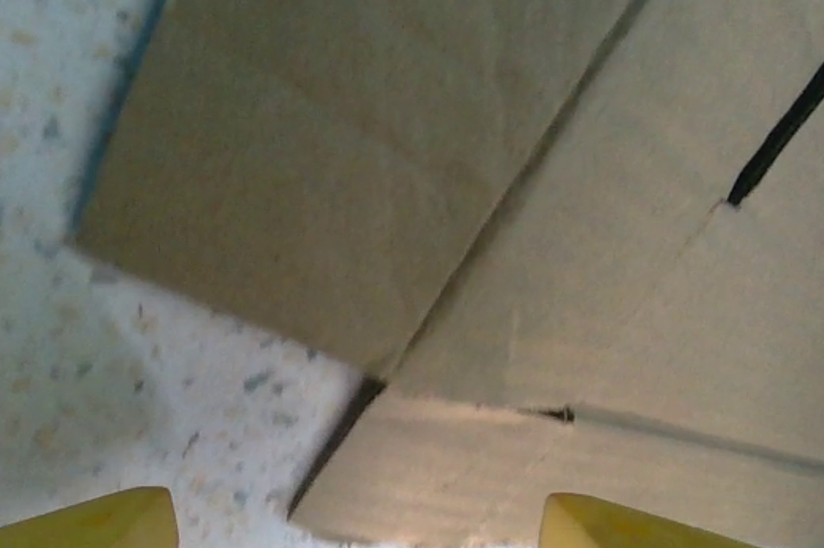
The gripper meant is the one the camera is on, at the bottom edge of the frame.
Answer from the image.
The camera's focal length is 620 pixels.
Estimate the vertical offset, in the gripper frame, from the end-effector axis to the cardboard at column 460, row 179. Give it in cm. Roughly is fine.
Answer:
4 up
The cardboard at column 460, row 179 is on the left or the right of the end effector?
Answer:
right
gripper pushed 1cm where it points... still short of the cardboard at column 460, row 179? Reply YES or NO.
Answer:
YES.
